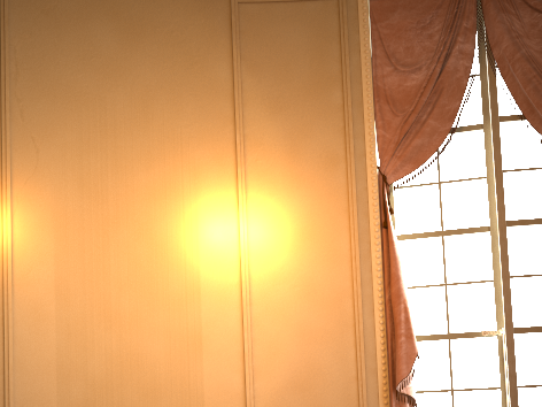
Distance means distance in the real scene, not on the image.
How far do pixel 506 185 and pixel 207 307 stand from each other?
1.88 m

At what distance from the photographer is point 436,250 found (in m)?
6.17

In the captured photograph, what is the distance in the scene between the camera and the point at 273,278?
19.7 feet

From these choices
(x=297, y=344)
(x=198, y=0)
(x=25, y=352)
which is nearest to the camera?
(x=25, y=352)

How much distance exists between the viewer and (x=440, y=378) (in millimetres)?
6012

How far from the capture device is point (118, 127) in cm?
601

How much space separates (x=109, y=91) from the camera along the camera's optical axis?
19.8 ft

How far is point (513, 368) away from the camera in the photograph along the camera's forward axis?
577cm

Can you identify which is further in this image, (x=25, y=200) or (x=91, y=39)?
(x=91, y=39)

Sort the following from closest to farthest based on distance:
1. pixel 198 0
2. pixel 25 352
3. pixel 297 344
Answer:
pixel 25 352
pixel 297 344
pixel 198 0

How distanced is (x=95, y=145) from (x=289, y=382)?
5.82 feet

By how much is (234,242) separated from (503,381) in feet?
5.78

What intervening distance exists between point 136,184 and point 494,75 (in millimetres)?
2196

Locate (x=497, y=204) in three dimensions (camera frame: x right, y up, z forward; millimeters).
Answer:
(1311, -9, 5979)

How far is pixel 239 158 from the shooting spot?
6108 mm

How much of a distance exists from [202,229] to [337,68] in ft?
4.18

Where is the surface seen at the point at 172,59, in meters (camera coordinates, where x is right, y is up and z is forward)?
(-0.59, 0.85, 6.19)

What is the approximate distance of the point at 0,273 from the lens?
5.53m

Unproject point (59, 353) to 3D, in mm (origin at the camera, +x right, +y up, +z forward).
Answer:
(-1179, -831, 5579)

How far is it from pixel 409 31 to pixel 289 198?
47.8 inches

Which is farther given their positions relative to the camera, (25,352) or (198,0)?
(198,0)

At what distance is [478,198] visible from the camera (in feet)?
20.2

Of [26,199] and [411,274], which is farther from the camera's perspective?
[411,274]
